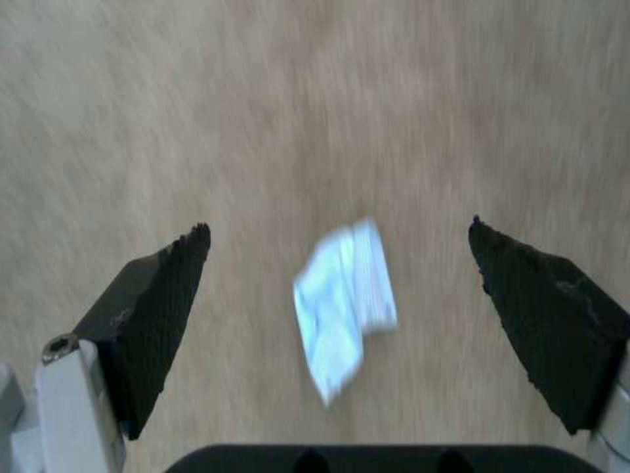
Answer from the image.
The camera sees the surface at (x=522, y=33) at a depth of 35.4 cm.
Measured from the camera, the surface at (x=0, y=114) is 34.7 cm away.
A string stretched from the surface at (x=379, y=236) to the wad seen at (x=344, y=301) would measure 6.5 cm.
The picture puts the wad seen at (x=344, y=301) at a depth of 28.0 cm.
